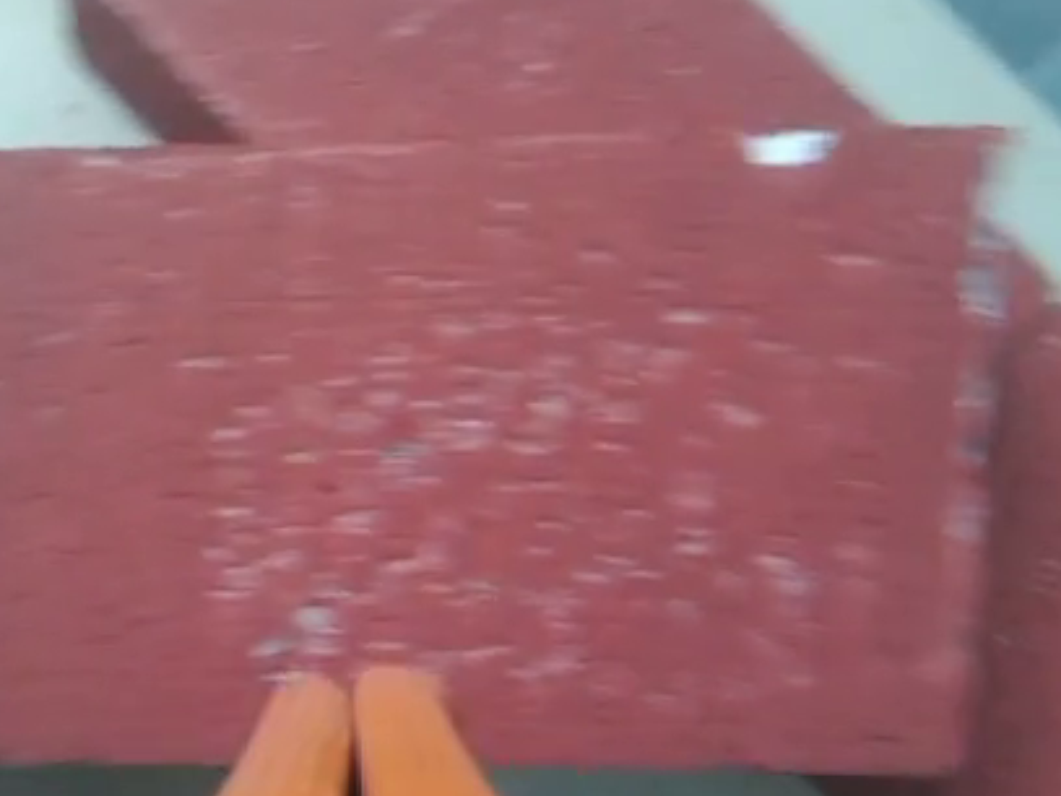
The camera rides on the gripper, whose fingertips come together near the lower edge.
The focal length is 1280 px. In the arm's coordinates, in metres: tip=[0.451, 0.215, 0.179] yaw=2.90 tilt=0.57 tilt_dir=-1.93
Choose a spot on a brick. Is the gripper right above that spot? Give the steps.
Brick: pixel (136, 433)
Where the gripper would land: (288, 725)
Gap right in the picture ≈ -0.033 m
Gap up in the picture ≈ 0.055 m
Picture right, in the arm's axes = (cos(yaw), sin(yaw)) = (cos(2.90), sin(2.90)) = (-0.971, 0.239)
Picture up, in the arm's axes = (-sin(yaw), cos(yaw)) = (-0.239, -0.971)
Move = gap right × picture right + gap up × picture up = -0.033 × (-0.971, 0.239) + 0.055 × (-0.239, -0.971) = (0.019, -0.061) m
New position = tip + move = (0.451, 0.215) + (0.019, -0.061) = (0.470, 0.154) m
Length of the move = √(0.019² + (-0.061)²) = 0.064 m
Lined up (within 0.02 m)? 0.064 ≥ 0.02, so no
